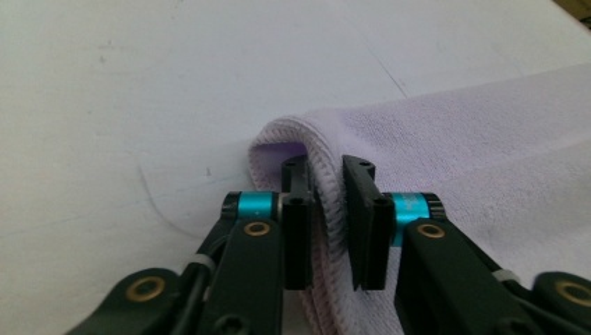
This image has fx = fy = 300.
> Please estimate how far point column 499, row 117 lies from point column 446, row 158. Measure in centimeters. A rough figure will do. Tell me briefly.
The Euclidean distance from point column 499, row 117 to point column 446, row 158 measures 7 cm.
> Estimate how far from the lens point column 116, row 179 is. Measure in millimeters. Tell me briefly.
From the lens, point column 116, row 179 is about 105 mm away.
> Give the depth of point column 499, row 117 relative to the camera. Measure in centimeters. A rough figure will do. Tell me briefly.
In this image, the depth of point column 499, row 117 is roughly 19 cm.
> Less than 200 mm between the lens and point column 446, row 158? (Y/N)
Y
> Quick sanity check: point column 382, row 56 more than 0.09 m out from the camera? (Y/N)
Y
